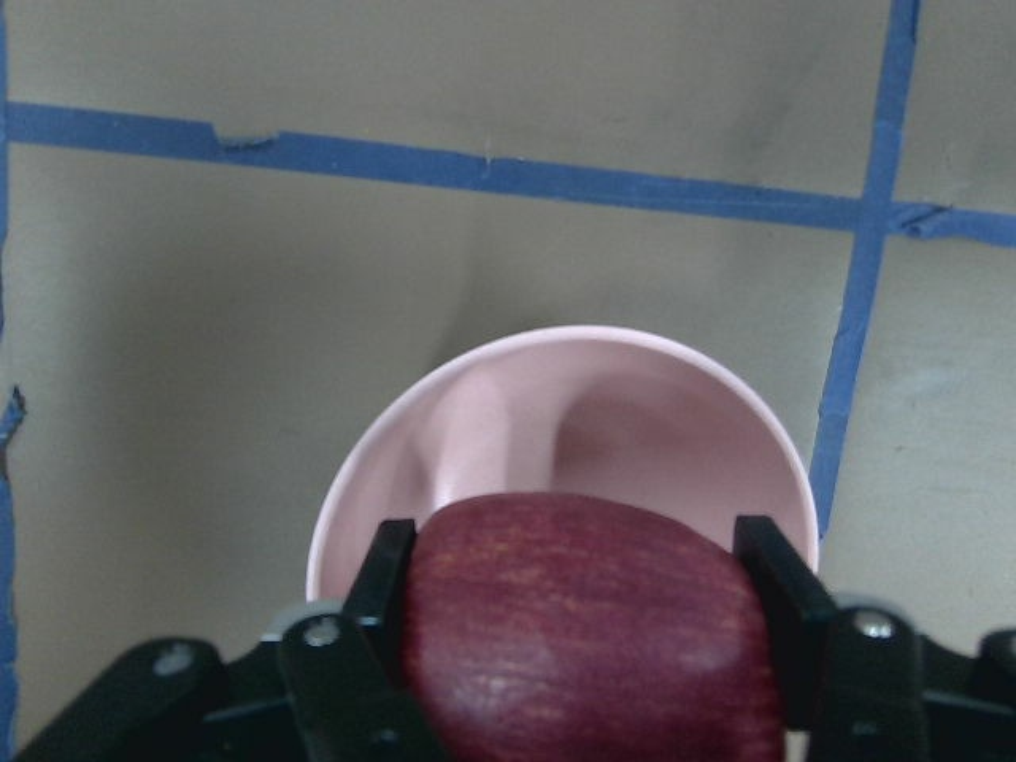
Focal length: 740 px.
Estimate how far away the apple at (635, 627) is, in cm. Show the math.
Actual size ≈ 6.3 cm
Opposite edges: (405, 627), (765, 627)
Size in pixels = 765 - 405 = 360 px
Distance = focal length * actual size / size in pixels = 740 * 6.3 / 360 = 12.9 cm
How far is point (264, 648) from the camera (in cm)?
10.5
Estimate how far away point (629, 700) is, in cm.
11.9
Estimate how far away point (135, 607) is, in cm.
21.4
